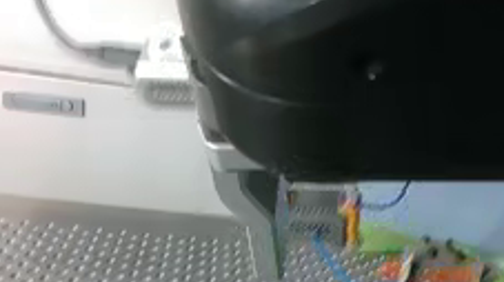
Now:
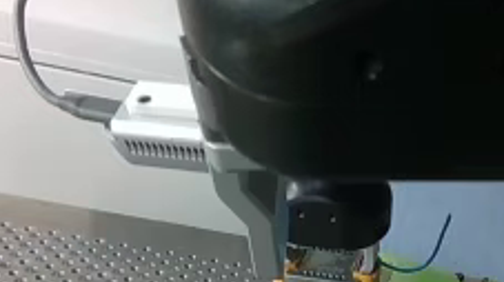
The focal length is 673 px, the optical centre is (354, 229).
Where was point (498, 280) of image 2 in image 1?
[461, 241]
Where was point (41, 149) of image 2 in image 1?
out of view
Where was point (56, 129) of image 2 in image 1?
out of view
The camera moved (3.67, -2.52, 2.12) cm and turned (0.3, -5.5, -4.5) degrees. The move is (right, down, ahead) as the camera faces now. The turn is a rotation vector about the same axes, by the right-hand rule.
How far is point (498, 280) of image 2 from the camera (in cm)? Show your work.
In image 1: (461, 241)
Lens distortion: small
Without the rotation = (461, 241) rotated by (-0.3, 5.5, 4.5) degrees = (527, 256)
Disparity in x = 527 - 498 = 29 px
Pixels from centre = 527 - 354 = 173 px
Depth = (focal length * move right - pixels from centre * move ahead) / disparity = (673 * 3.67 - 173 * 2.12) / 29 = (2469.91 - 366.76) / 29 = 2103.15 / 29 = 72.5 cm
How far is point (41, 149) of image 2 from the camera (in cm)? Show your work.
In image 1: out of view, so can't triangulate
Estimated depth ≈ 106.8 cm
